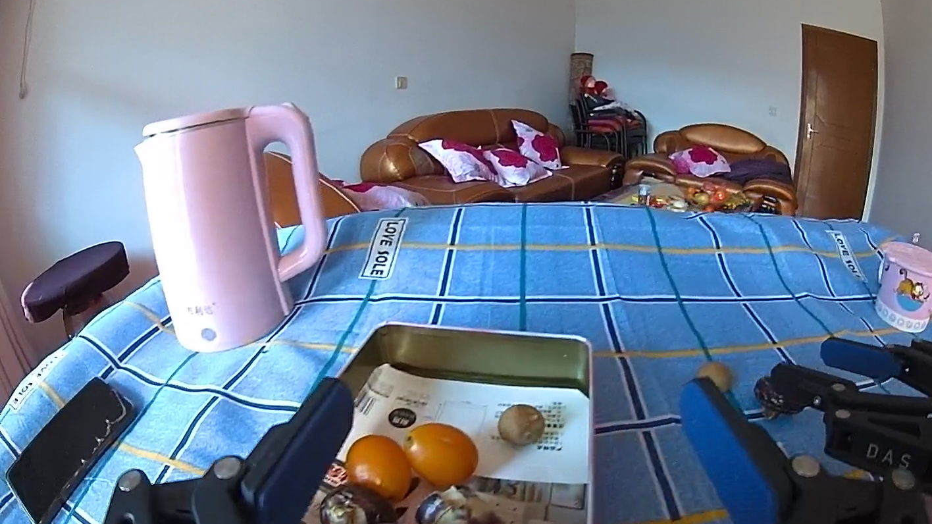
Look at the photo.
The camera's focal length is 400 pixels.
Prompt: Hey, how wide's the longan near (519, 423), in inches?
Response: 1.1 inches

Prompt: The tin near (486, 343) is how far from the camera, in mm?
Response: 269 millimeters

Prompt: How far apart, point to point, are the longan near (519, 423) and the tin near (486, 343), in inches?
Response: 2.5 inches

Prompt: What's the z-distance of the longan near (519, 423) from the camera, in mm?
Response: 226 millimeters

